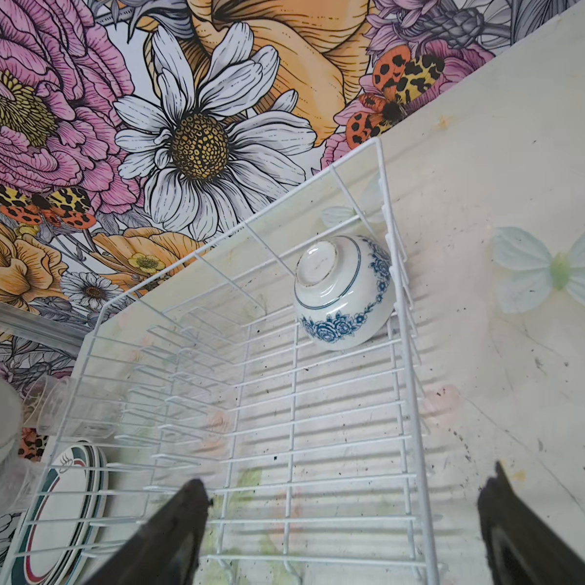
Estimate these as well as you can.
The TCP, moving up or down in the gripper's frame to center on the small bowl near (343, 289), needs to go 2.6 centimeters down.
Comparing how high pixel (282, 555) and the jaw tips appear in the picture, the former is lower.
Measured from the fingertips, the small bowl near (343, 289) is 20.1 centimeters away.
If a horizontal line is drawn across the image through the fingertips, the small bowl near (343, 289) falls above it.
